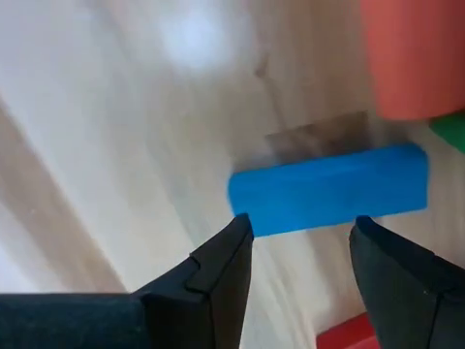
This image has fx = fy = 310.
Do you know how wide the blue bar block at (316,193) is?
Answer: 0.027 metres
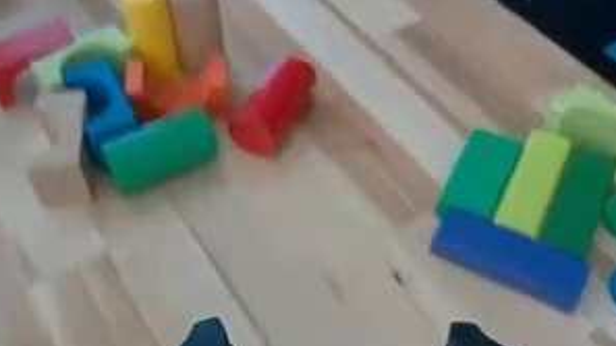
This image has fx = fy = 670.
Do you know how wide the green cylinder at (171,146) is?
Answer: 0.031 metres
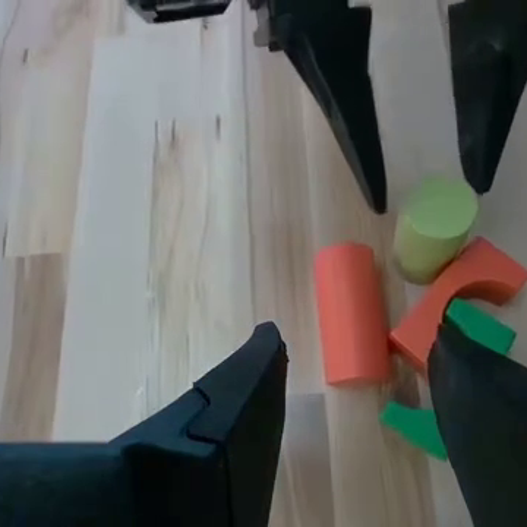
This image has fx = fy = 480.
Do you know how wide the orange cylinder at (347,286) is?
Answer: 0.030 metres
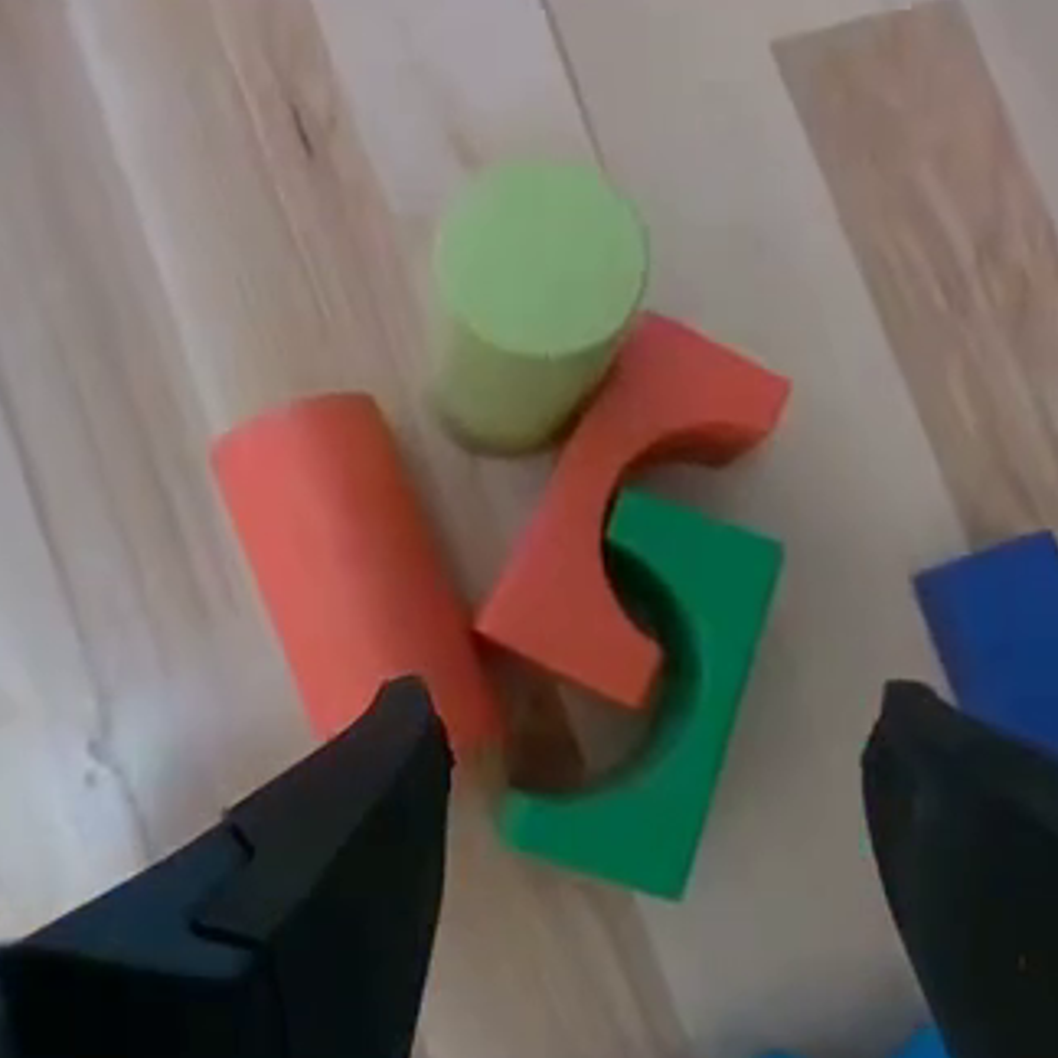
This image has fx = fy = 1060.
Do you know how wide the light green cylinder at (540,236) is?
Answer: 0.026 metres
